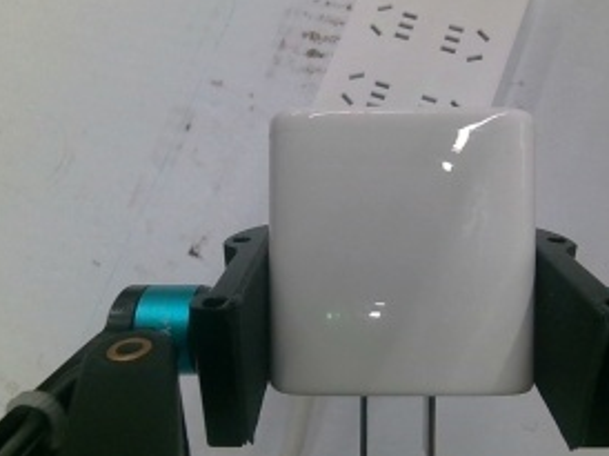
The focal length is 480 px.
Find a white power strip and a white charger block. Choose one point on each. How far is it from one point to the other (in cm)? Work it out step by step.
White power strip: pixel (427, 41), depth ≈ 24.9 cm
White charger block: pixel (401, 185), depth ≈ 8.7 cm
Offset in the image plane ≈ 10.4 cm
Depth offset = 24.9 − 8.7 = 16.2 cm
Total distance = √(offset in the image plane² + depth offset²) = √(10.4² + 16.2²) = 19.3 cm
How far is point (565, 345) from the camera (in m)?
0.081
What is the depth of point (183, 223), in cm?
27.1
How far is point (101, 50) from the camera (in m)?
0.300
